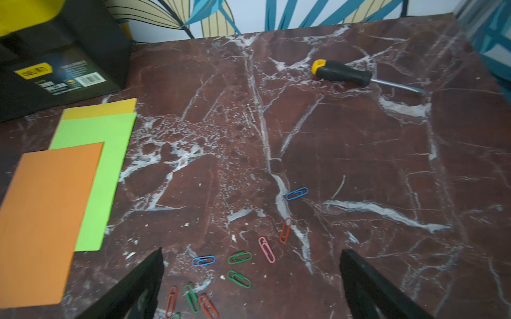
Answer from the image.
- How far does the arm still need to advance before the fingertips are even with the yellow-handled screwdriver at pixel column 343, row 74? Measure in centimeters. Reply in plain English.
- The approach depth from the fingertips to the yellow-handled screwdriver at pixel column 343, row 74 is about 23.9 centimeters.
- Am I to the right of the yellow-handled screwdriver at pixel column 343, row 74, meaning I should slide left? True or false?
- False
